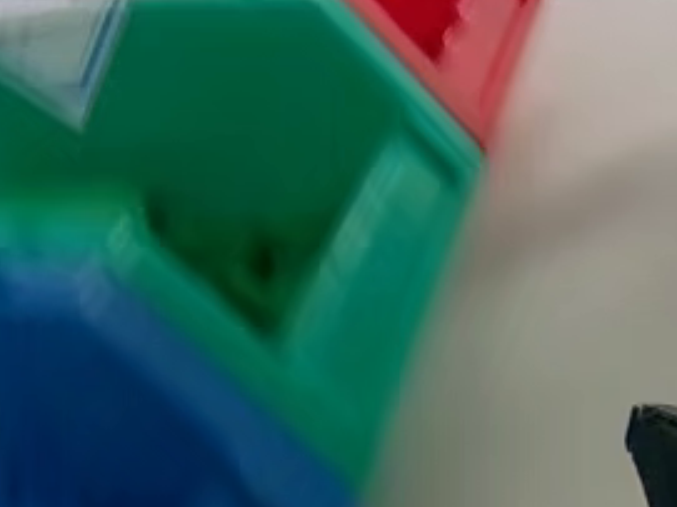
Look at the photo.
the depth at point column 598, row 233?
0.291 m.
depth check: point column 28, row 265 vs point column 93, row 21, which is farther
Point column 93, row 21.
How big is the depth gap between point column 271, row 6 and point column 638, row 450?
0.141 m.
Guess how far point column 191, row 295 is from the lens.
0.157 m.
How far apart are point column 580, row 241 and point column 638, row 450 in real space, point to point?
0.189 m.
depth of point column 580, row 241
0.288 m.
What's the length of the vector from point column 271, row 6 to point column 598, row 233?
0.114 m.
